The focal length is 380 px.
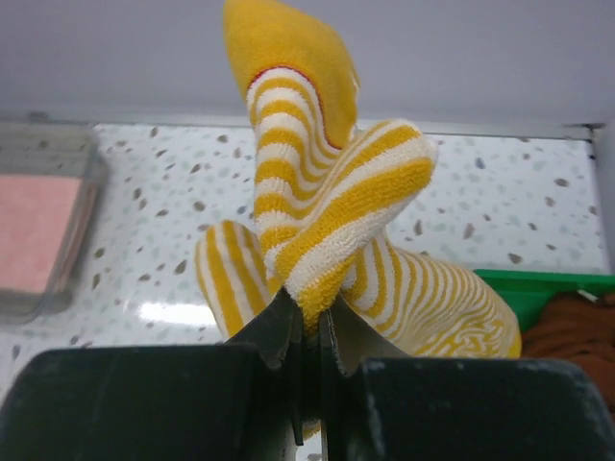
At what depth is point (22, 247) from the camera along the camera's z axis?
0.582m

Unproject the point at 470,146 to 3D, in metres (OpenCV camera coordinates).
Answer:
(0.251, -0.146, 0.609)

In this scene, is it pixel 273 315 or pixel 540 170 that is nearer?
pixel 273 315

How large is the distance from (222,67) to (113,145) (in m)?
0.255

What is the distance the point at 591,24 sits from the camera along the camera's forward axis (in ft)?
1.450

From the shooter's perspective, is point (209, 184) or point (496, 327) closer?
point (496, 327)

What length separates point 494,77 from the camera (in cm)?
53.6

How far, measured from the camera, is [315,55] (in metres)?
0.141

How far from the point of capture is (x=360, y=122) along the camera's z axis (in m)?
0.642

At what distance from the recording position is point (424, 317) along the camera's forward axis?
154 millimetres

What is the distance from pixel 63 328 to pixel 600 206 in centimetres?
82.9

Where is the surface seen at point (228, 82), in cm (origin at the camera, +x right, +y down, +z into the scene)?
(-13.8, -24.5, 59.8)

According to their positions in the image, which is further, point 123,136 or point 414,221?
point 123,136

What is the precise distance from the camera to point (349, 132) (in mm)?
157

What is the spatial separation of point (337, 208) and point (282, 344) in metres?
0.042

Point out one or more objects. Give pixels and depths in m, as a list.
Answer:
- towel (327, 221): 0.106 m

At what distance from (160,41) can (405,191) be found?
55.9 centimetres

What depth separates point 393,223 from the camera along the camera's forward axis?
1.892 feet
